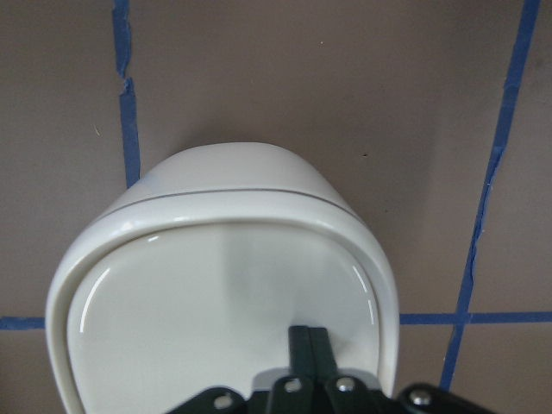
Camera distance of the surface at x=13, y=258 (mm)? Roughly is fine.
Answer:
around 272 millimeters
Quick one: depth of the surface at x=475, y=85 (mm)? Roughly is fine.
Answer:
around 253 millimeters
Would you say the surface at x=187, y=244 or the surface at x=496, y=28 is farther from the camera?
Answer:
the surface at x=496, y=28
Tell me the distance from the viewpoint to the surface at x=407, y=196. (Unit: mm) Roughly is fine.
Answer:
around 275 millimeters
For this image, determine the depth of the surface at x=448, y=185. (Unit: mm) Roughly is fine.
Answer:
around 274 millimeters
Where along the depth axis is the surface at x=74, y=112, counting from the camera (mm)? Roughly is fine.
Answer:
around 243 millimeters
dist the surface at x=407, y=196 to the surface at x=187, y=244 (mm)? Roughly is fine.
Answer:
around 184 millimeters
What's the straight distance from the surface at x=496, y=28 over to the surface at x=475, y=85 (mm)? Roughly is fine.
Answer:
around 35 millimeters
